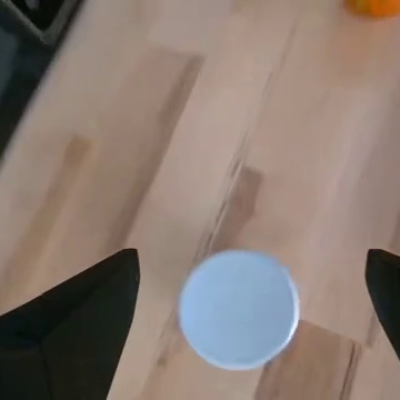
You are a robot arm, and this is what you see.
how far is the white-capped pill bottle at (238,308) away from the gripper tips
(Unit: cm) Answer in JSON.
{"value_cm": 1.5}

